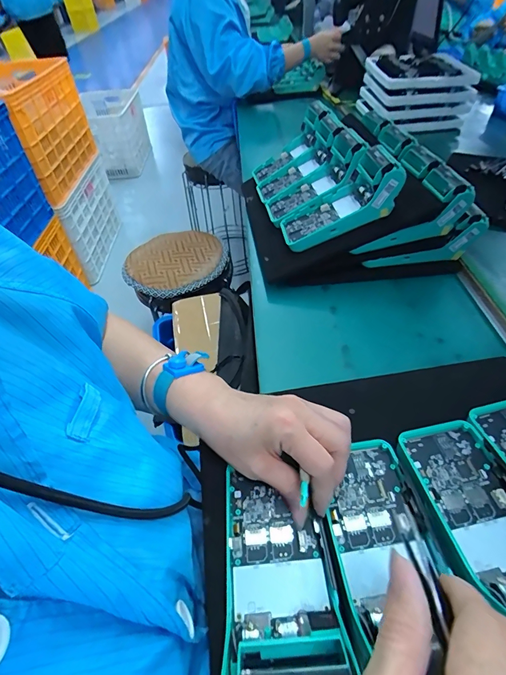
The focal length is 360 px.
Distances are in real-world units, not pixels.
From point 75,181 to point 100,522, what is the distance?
175.5 centimetres

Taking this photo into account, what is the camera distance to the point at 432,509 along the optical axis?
0.953 ft

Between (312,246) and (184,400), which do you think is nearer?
(184,400)

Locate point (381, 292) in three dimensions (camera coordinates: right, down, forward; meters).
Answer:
(0.182, -0.064, 0.511)

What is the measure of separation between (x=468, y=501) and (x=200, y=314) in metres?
0.545

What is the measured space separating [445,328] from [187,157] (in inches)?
49.64

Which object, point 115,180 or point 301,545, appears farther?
point 115,180

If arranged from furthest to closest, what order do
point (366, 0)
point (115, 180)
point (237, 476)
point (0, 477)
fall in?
1. point (115, 180)
2. point (366, 0)
3. point (237, 476)
4. point (0, 477)

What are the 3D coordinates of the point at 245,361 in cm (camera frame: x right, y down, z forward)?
(-1.2, 3.7, 55.0)

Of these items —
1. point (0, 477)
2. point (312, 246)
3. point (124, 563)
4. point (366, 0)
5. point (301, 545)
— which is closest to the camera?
point (0, 477)

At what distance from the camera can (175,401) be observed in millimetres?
325

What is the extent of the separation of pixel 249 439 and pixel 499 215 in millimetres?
593

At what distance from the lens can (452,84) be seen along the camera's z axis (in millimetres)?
790

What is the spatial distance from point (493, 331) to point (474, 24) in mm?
1542

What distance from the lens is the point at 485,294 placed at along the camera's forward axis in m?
0.489

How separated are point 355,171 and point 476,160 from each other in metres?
0.374

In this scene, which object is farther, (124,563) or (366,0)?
(366,0)

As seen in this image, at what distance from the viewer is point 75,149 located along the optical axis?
1.613m

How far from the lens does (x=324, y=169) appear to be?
1.966 feet

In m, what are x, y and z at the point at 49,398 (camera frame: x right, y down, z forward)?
(-0.112, 0.034, 0.198)

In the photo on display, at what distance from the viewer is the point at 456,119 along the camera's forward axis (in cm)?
84.7

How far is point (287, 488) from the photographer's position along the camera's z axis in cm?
28.8

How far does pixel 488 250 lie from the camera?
544 mm
